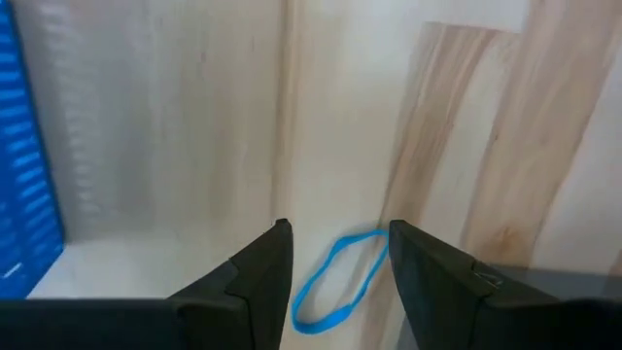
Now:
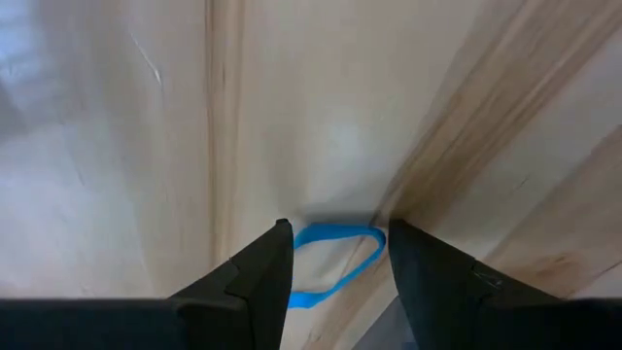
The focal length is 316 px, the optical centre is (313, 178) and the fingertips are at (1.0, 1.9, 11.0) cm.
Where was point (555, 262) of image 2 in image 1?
[505, 232]
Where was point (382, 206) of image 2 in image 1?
[383, 211]
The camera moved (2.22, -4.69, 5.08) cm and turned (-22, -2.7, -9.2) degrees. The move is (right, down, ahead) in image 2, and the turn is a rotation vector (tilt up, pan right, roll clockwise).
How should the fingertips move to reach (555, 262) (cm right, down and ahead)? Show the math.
In image 1: (505, 232)
Lens distortion: small
Without the rotation = (505, 232) rotated by (22, 2.7, 9.2) degrees = (522, 142)
Shift in y = 142 - 262 = -120 px
Pixels from centre = 142 - 178 = -36 px
Depth = (focal length * move down - pixels from centre * move ahead) / shift = (316 * (-4.69) - (-36) * 5.08) / (-120) = (-1482.04 - (-182.88)) / (-120) = -1299.16 / (-120) = 10.8 cm
Right of the camera = (x - centre x) * depth / focal length = (555 - 313) * 10.8 / 316 = 8.3 cm
Down from the camera = (y - centre y) * depth / focal length = (262 - 178) * 10.8 / 316 = 2.9 cm
Offset = (right, down, depth) - fingertips = (8.3, 2.9, 10.8) - (1.0, 1.9, 11.0) = (7.3, 1.0, -0.2) cm
Between the fingers? no
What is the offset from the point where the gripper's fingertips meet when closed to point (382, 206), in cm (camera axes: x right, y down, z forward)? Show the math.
In image 1: (383, 211)
Lens distortion: small
Without the rotation = (383, 211) rotated by (22, 2.7, 9.2) degrees = (405, 100)
Shift in y = 100 - 206 = -106 px
Pixels from centre = 100 - 178 = -78 px
Depth = (focal length * move down - pixels from centre * move ahead) / shift = (316 * (-4.69) - (-78) * 5.08) / (-106) = (-1482.04 - (-396.24)) / (-106) = -1085.8 / (-106) = 10.2 cm
Right of the camera = (x - centre x) * depth / focal length = (382 - 313) * 10.2 / 316 = 2.2 cm
Down from the camera = (y - centre y) * depth / focal length = (206 - 178) * 10.2 / 316 = 0.9 cm
Offset = (right, down, depth) - fingertips = (2.2, 0.9, 10.2) - (1.0, 1.9, 11.0) = (1.2, -1.0, -0.8) cm
Between the fingers? maybe
